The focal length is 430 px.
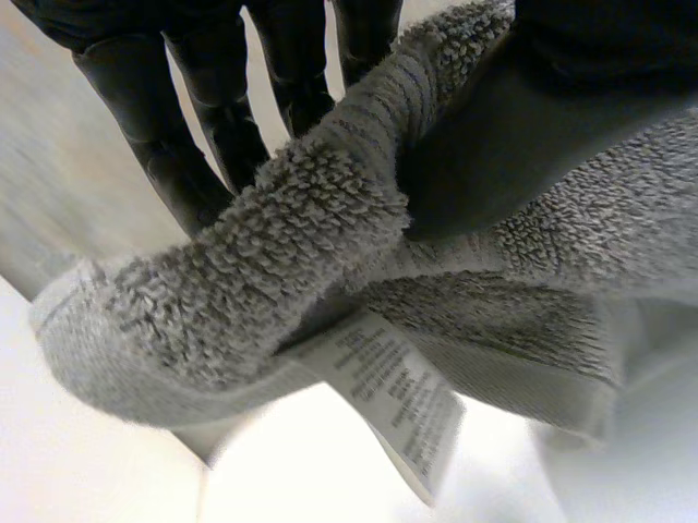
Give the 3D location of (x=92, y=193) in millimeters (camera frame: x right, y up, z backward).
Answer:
(-330, 92, -543)

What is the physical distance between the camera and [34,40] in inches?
19.12

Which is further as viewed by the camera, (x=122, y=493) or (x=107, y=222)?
(x=107, y=222)

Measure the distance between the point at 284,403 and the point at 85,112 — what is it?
0.463 metres

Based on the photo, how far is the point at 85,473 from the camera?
0.435 meters

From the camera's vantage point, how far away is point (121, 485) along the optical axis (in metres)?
0.462

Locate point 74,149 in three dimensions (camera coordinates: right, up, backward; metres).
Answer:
(-0.340, 0.143, -0.525)

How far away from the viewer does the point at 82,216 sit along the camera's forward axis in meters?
0.548

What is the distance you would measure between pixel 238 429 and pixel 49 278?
1.103ft

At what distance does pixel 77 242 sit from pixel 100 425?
9.21 inches

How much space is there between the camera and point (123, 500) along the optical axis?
0.449 meters

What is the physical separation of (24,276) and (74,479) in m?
0.280

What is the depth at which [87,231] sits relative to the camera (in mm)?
554

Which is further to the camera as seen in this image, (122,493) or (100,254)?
(100,254)

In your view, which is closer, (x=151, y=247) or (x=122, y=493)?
(x=122, y=493)

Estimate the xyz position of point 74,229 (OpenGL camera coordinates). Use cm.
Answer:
(-35.6, 4.7, -55.0)

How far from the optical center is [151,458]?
0.534 meters

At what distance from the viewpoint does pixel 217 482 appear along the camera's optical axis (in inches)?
22.33

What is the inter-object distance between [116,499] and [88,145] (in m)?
0.411

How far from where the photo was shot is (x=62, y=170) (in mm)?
527

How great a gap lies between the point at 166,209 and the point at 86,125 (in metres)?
0.134
